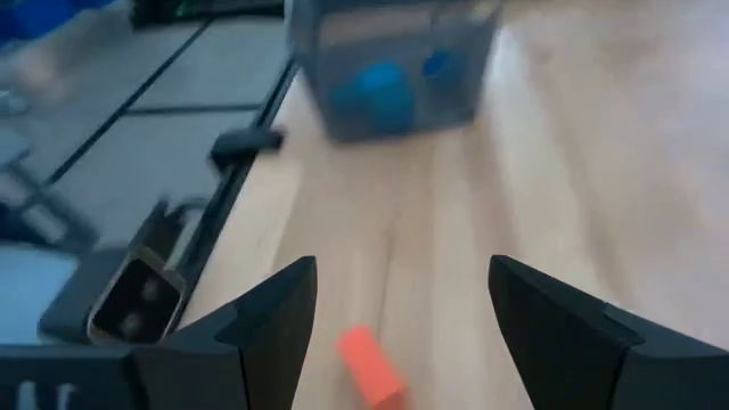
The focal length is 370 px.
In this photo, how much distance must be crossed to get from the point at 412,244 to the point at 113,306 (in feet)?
0.499

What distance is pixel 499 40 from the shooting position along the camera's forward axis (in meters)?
0.362

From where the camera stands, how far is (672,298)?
0.573 feet

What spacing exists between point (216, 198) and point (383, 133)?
5.13 inches

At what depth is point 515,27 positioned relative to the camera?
0.375 meters

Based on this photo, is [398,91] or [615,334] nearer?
[615,334]

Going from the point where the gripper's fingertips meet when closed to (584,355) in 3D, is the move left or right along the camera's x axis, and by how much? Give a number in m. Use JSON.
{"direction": "right", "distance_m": 0.028}

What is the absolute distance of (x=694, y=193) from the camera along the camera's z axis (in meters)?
0.212

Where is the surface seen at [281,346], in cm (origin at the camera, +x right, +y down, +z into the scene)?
(-1.7, 2.9, 7.5)

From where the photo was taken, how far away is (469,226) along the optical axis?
0.220 meters

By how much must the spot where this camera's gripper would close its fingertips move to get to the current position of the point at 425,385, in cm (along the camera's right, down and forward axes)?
(1.6, 6.2, 5.6)

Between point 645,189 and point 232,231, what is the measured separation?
257mm

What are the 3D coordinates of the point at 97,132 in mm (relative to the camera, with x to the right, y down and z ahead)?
(-1449, -397, 1965)

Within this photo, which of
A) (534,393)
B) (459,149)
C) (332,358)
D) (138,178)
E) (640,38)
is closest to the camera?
(534,393)

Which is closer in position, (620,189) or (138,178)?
(620,189)

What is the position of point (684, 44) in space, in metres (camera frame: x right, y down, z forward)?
(0.271, -0.138, 0.311)

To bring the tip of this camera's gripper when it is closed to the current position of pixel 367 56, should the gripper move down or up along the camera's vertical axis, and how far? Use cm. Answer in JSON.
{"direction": "up", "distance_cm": 11.0}

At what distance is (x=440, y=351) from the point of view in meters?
0.174

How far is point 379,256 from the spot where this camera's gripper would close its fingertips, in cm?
10.5

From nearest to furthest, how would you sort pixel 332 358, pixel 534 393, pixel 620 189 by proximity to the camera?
pixel 534 393, pixel 332 358, pixel 620 189

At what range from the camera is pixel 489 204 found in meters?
0.228

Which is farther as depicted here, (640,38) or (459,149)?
(640,38)

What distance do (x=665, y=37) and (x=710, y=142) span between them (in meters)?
0.147

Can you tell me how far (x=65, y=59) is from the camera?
2.709 m

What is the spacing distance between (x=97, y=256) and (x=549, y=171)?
26.0 centimetres

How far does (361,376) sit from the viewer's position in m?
0.152

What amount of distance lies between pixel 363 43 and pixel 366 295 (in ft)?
0.479
